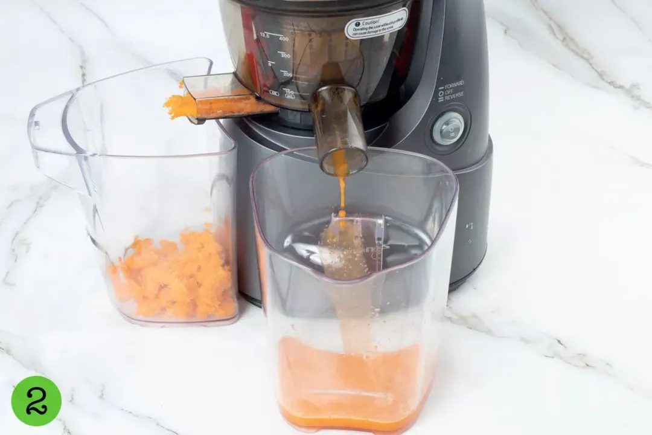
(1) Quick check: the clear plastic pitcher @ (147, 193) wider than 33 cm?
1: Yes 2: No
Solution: 2
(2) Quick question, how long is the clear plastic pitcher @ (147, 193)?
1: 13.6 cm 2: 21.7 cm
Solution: 2
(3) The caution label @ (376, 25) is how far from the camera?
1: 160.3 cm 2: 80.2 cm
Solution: 2
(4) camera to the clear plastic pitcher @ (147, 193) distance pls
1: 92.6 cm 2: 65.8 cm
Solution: 1
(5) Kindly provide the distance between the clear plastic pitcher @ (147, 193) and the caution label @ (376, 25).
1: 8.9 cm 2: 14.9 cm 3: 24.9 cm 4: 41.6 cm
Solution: 3
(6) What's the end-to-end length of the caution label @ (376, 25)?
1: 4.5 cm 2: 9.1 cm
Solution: 1
